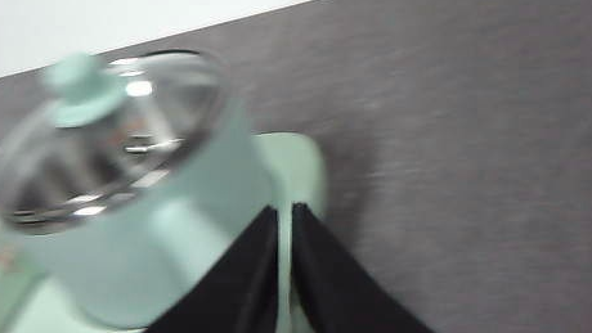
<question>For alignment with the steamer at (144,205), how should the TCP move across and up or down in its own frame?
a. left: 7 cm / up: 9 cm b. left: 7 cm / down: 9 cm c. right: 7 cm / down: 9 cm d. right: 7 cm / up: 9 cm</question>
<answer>b.</answer>
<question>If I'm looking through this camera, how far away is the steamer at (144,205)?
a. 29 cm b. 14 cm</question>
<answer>a.</answer>
